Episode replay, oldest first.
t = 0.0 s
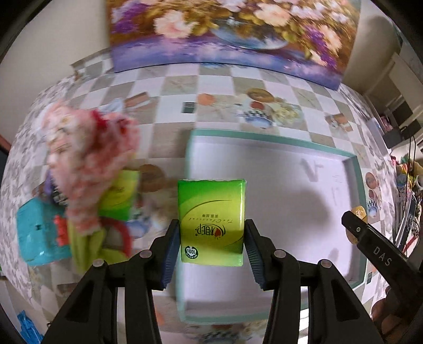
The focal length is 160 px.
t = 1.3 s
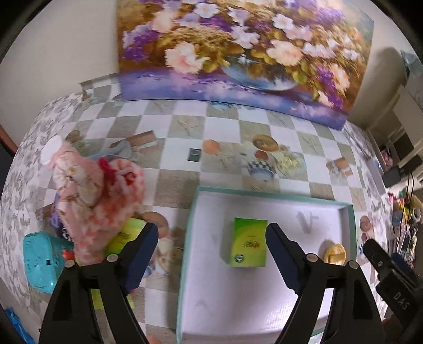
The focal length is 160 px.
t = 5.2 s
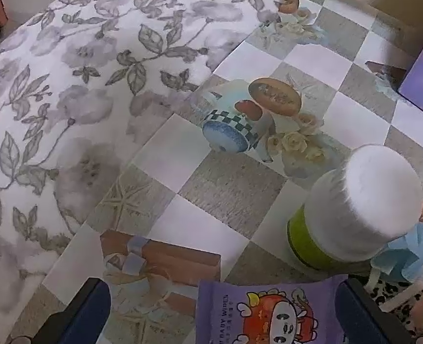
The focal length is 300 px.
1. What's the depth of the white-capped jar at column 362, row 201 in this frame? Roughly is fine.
13 cm or so.
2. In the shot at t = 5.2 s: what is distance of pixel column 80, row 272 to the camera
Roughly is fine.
It's roughly 21 cm from the lens.
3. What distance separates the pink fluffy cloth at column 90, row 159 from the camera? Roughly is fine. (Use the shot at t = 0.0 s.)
It's 13 cm away.
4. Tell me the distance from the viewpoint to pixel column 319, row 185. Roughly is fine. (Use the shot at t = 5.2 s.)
Somewhere near 17 cm.
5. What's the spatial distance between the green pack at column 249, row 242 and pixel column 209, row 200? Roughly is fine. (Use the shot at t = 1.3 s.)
Roughly 8 cm.
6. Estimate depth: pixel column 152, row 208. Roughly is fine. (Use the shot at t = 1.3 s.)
Somewhere near 23 cm.
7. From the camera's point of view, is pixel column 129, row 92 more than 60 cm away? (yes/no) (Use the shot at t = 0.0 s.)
no
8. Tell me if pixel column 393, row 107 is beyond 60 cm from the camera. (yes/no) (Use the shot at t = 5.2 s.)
no
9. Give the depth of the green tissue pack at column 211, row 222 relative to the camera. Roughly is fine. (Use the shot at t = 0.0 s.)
10 cm or so.
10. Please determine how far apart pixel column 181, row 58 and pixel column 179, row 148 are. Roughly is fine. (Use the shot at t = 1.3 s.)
19 cm
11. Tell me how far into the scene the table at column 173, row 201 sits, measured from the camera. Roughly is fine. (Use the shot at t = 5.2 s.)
23 cm.
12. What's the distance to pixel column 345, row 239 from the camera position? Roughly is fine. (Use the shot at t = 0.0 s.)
Somewhere near 19 cm.
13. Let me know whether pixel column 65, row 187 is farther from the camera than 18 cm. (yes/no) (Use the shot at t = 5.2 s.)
yes
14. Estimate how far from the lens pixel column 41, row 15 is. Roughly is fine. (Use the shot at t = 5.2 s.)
I'd say 36 cm.
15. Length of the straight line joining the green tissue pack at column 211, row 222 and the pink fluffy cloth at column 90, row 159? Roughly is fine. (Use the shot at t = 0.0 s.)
Approximately 14 cm.
